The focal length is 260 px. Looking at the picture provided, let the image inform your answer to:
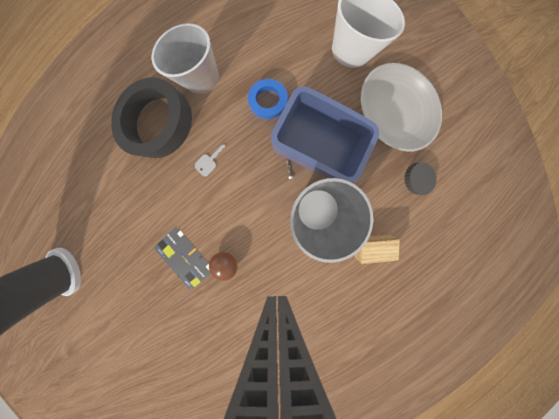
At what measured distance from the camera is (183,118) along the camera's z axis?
31.5cm

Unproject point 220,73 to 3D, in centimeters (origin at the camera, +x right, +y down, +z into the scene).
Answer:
(-8.5, -19.6, 33.9)

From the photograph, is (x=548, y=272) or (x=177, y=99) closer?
(x=177, y=99)

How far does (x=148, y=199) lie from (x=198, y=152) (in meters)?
0.105

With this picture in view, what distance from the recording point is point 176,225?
36.3 cm

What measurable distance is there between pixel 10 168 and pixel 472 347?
3.453 feet

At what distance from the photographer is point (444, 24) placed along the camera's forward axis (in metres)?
0.325

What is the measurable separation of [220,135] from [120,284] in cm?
29.4

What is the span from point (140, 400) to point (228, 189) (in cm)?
49.4

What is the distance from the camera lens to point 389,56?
33.5 cm

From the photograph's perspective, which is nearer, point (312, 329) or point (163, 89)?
point (163, 89)

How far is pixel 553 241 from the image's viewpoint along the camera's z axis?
14.57 inches

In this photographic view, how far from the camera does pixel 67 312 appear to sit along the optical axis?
0.383 metres

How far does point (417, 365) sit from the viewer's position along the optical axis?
394mm

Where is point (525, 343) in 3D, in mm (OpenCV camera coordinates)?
(1893, 1032, 1204)

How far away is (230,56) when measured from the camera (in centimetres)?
33.6

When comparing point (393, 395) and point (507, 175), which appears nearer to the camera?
point (507, 175)

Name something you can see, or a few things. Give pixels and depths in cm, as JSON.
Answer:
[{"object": "key", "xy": [207, 162], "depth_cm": 35.1}, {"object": "ball", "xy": [223, 266], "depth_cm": 33.0}, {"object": "cup", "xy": [331, 220], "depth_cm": 35.9}, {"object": "bin", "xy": [324, 135], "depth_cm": 34.7}, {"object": "card", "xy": [182, 258], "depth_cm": 36.8}, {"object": "block", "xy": [379, 250], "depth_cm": 33.2}]
